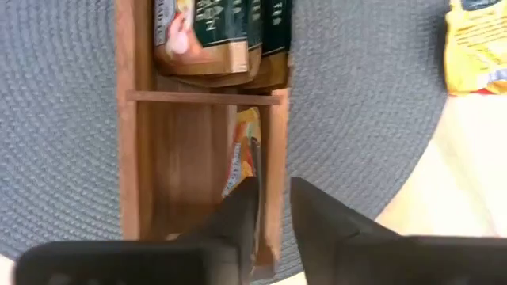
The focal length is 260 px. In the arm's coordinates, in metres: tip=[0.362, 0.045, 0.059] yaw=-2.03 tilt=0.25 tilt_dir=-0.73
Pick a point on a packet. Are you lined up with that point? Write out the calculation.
Packet: pixel (476, 46)
Going straight down, the gripper lands at: (270, 177)
Error right in the picture ≈ 0.144 m
Error up in the picture ≈ 0.078 m
Picture right, in the arm's axes = (cos(yaw), sin(yaw)) = (cos(-2.03), sin(-2.03)) = (-0.443, -0.896)
Picture up, in the arm's axes = (-sin(yaw), cos(yaw)) = (0.896, -0.443)
Move = error right * picture right + error up * picture up = 0.144 * (-0.443, -0.896) + 0.078 * (0.896, -0.443) = (0.006, -0.164) m
Goal = tip + move = (0.362, 0.045) + (0.006, -0.164) = (0.368, -0.119) m
Length of the move = sqrt(0.006^2 + (-0.164)^2) = 0.164 m
Lined up (within 0.02 m)? 0.164 >= 0.02, so no
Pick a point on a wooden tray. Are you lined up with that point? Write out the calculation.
Wooden tray: pixel (175, 115)
Going straight down, the gripper lands at: (270, 177)
Error right in the picture ≈ -0.054 m
Error up in the picture ≈ 0.030 m
Picture right, in the arm's axes = (cos(yaw), sin(yaw)) = (cos(-2.03), sin(-2.03)) = (-0.443, -0.896)
Picture up, in the arm's axes = (-sin(yaw), cos(yaw)) = (0.896, -0.443)
Move = error right * picture right + error up * picture up = -0.054 * (-0.443, -0.896) + 0.030 * (0.896, -0.443) = (0.051, 0.035) m
Goal = tip + move = (0.362, 0.045) + (0.051, 0.035) = (0.413, 0.080) m
Length of the move = sqrt(0.051^2 + 0.035^2) = 0.062 m
Lined up (within 0.02 m)? 0.062 >= 0.02, so no
